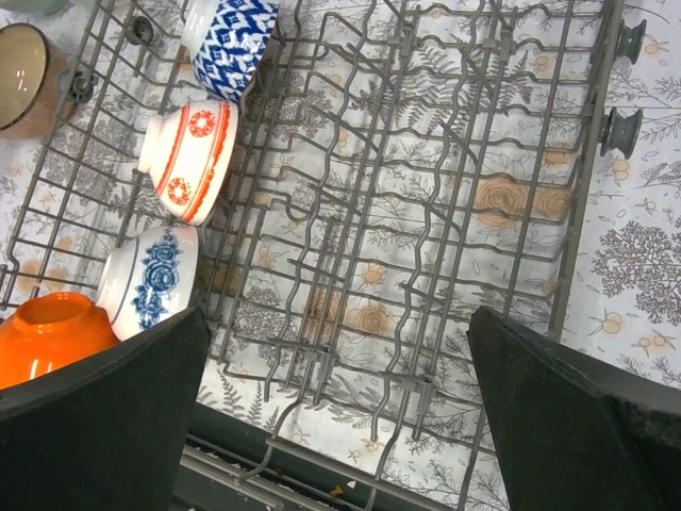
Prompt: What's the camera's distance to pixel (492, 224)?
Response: Roughly 36.5cm.

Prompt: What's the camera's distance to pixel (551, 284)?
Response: Roughly 34.2cm.

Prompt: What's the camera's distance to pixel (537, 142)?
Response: Roughly 36.6cm.

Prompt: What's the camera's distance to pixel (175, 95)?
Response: Roughly 50.0cm.

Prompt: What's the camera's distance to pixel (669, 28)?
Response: Roughly 35.4cm.

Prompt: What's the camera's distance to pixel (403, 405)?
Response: Roughly 35.0cm.

